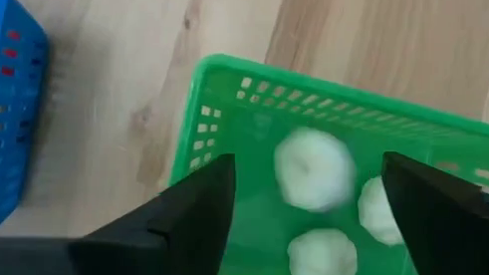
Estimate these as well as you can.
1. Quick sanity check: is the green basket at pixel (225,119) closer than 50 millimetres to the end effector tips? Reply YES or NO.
NO
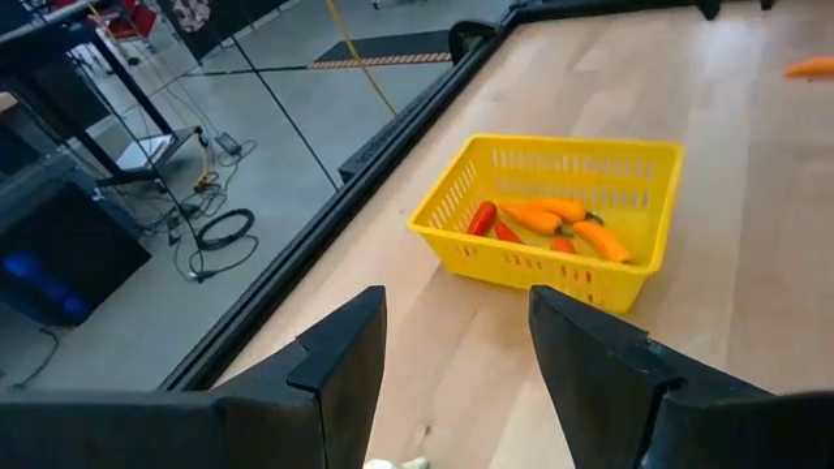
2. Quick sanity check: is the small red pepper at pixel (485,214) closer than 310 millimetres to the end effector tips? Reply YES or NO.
YES
